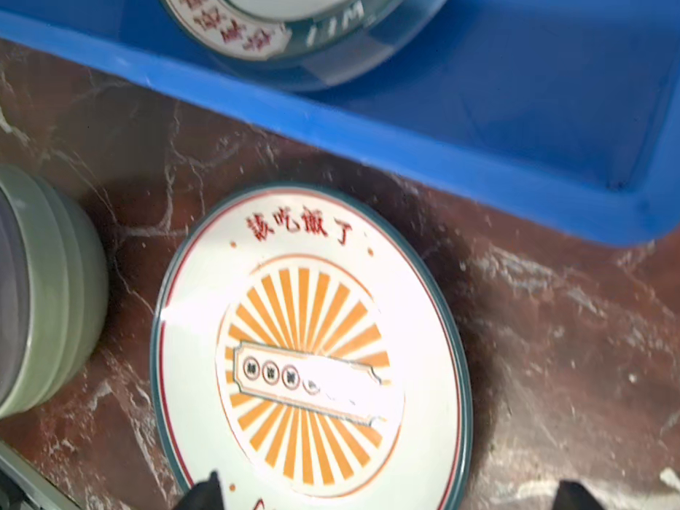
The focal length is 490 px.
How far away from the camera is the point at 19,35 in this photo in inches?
9.47

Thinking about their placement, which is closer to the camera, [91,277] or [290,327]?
[290,327]

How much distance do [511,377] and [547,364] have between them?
1.8 centimetres

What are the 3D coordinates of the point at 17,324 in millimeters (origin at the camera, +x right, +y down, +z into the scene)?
(-175, 35, 292)

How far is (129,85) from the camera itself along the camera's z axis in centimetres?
35.4

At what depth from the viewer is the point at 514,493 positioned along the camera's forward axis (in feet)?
0.752

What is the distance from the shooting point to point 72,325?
32.1 cm

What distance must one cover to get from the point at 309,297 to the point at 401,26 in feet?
0.461

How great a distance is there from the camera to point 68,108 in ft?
1.286

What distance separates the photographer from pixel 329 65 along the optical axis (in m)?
0.229

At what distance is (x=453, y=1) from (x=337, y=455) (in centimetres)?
22.5

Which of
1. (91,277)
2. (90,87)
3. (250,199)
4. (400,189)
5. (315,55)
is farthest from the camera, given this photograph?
(90,87)

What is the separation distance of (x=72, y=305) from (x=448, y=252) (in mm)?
231

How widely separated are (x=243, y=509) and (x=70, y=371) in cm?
14.0

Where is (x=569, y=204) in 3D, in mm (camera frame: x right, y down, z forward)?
(58, -12, 118)

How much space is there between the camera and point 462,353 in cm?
21.2

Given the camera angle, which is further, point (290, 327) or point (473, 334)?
point (290, 327)

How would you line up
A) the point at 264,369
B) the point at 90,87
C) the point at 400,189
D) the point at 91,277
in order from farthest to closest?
the point at 90,87 → the point at 91,277 → the point at 264,369 → the point at 400,189

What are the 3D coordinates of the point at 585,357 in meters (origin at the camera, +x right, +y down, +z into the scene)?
(0.107, 0.041, 0.208)

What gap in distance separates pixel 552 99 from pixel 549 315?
0.089m

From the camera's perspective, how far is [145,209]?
0.352 meters

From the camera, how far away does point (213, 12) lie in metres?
0.263

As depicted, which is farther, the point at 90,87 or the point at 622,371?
the point at 90,87
